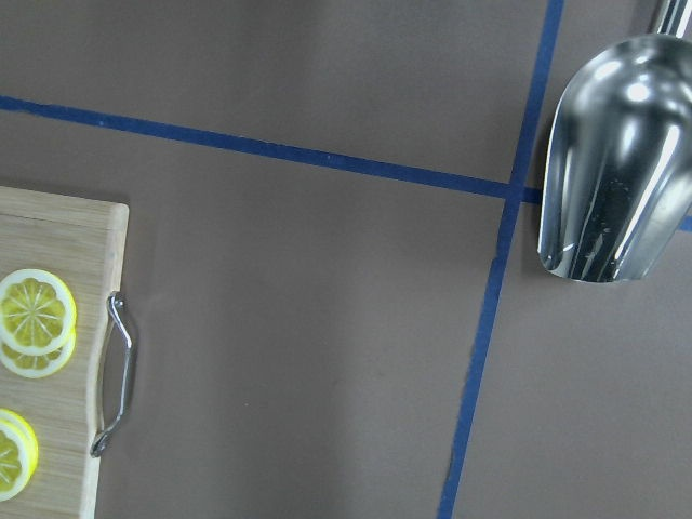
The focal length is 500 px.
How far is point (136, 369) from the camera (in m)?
0.358
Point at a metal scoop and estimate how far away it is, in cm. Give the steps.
Position in the image: (611, 162)
Endpoints: (609, 281), (630, 38)
Apparent size = sqrt((630 - 609)^2 + (281 - 38)^2) = 244 px
Physical size ≈ 14.5 cm
Distance from the camera = focal length * physical size / apparent size = 500 * 14.5 / 244 = 29.7 cm
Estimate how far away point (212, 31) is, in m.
0.340
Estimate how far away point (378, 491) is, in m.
0.351
